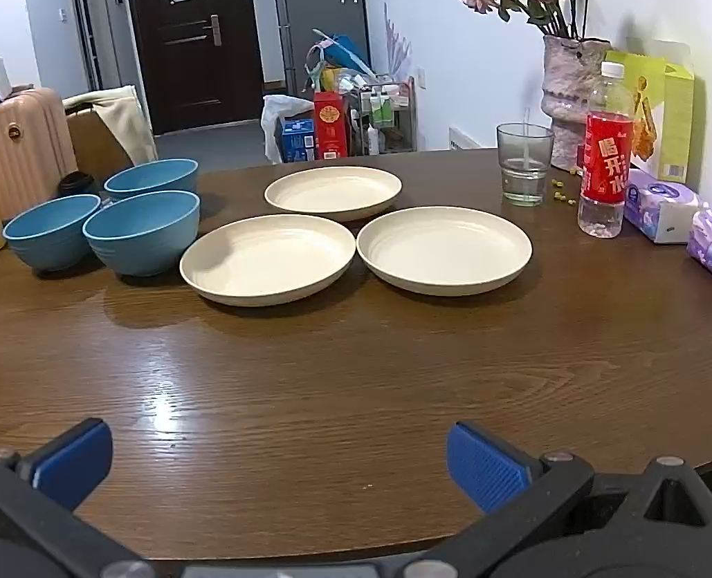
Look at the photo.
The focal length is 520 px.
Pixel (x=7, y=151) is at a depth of 0.72m.
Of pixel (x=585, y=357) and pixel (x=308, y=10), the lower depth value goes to pixel (x=585, y=357).
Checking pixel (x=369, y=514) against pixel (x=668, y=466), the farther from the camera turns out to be pixel (x=369, y=514).
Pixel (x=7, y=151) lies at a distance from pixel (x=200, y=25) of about 4.09m.
